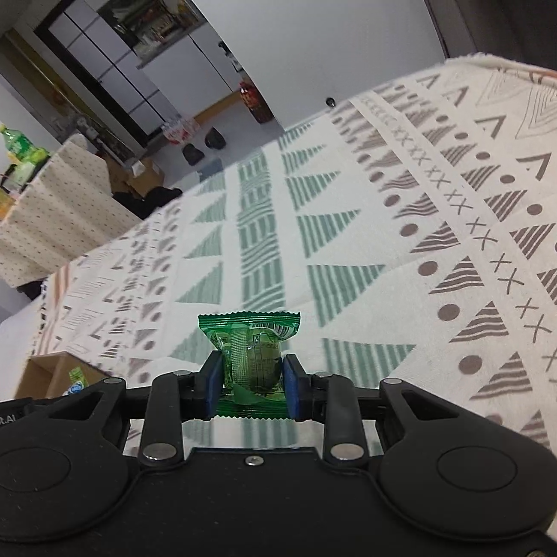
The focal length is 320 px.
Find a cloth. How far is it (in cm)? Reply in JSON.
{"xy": [65, 215], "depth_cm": 82.3}
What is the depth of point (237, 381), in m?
0.13
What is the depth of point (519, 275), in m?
0.19
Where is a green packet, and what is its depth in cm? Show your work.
Pixel: (248, 337)
Opposite edges: (248, 416), (249, 311)
Size in pixels = √((249 - 248)² + (416 - 311)²) = 105 px
Physical size ≈ 4.8 cm
Depth = focal length · physical size / size in pixels = 320 · 4.8 / 105 = 14.6 cm
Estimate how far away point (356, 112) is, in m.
0.43
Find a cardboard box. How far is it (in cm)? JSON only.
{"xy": [43, 378], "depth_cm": 39.9}
